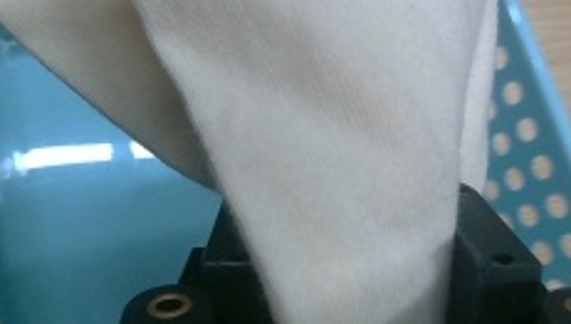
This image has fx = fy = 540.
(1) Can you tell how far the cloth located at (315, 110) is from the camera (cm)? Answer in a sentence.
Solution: The depth of the cloth located at (315, 110) is 6.2 cm.
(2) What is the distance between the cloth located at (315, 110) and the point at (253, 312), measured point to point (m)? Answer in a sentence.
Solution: A string stretched from the cloth located at (315, 110) to the point at (253, 312) would measure 0.030 m.
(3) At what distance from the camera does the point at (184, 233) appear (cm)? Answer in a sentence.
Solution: In this image, the depth of the point at (184, 233) is roughly 22.9 cm.
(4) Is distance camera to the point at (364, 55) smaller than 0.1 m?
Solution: Yes.
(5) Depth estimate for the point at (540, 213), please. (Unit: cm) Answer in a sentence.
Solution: The point at (540, 213) is at a depth of 19.9 cm.
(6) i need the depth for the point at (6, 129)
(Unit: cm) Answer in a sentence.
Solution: Along the camera's viewing axis, the point at (6, 129) is 22.5 cm out.
